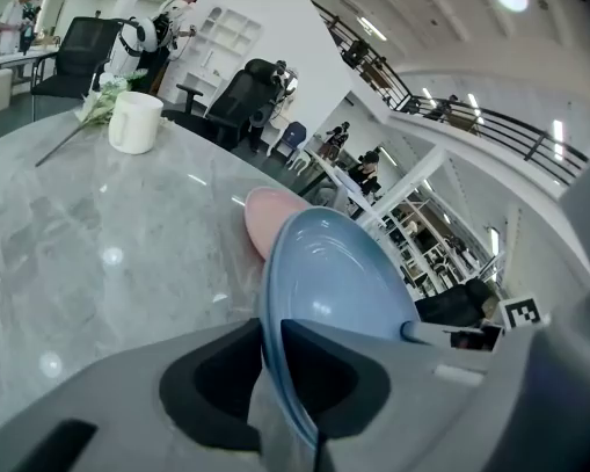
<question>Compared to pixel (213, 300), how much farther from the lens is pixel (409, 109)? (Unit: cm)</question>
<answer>385 cm</answer>
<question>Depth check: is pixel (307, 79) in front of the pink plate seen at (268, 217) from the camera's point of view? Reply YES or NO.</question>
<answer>NO</answer>
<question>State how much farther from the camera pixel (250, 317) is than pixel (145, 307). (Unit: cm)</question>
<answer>8 cm</answer>
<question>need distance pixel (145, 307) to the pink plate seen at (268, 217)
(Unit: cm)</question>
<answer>27 cm</answer>
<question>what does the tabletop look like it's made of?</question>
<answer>it looks like grey marble or a similar polished stone.</answer>
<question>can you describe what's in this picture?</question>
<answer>a gripper is holding blue dishware next to a pink plate over a shiny grey table, with a white mug, a flower, office chairs and a few people in a big white workspace behind.</answer>
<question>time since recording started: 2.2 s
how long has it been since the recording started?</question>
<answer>it's been 2.2 seconds.</answer>
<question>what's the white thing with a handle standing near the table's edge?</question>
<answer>it's a mug.</answer>
